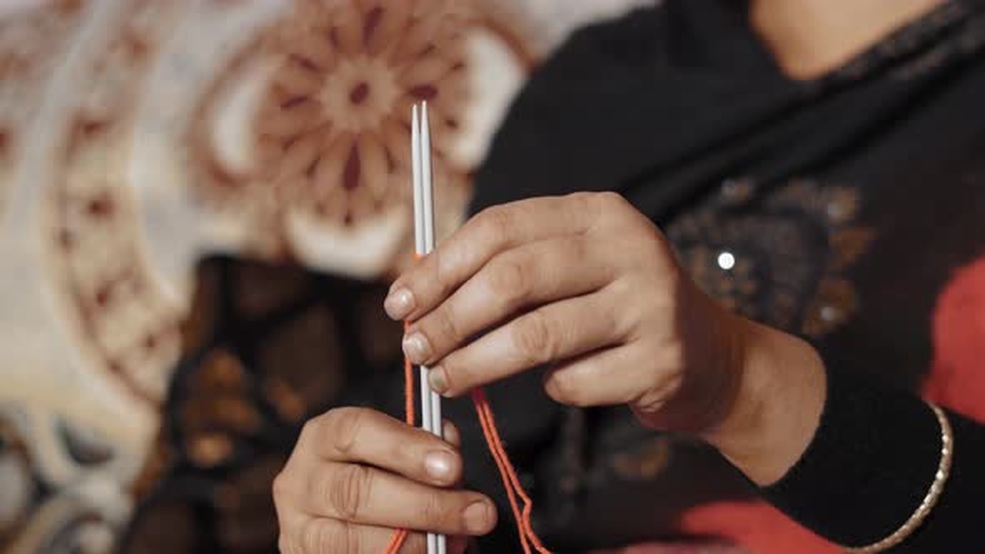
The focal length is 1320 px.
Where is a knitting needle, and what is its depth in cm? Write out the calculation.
Location: (428, 236)
Edges: (424, 102), (441, 553)
Span in the image = √((441 - 424)² + (553 - 102)²) = 451 px
Physical span ≈ 15.7 cm
Depth = focal length × physical span / span in the image = 1320 × 15.7 / 451 = 46.0 cm
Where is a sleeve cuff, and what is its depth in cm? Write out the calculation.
Location: (862, 463)
Edges: (812, 529), (912, 396)
Span in the image = √((912 - 812)² + (529 - 396)²) = 166 px
Physical span ≈ 6.6 cm
Depth = focal length × physical span / span in the image = 1320 × 6.6 / 166 = 52.5 cm
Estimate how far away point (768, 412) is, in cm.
51.5
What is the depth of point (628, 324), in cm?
46.9
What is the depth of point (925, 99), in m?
0.662
